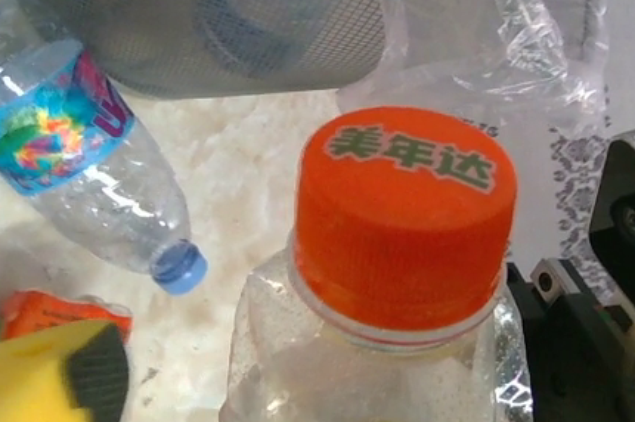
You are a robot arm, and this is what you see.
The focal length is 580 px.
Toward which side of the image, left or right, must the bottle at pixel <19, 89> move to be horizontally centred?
right

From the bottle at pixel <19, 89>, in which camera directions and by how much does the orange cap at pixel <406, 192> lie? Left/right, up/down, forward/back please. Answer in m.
right by 0.162, down by 0.030, back by 0.188

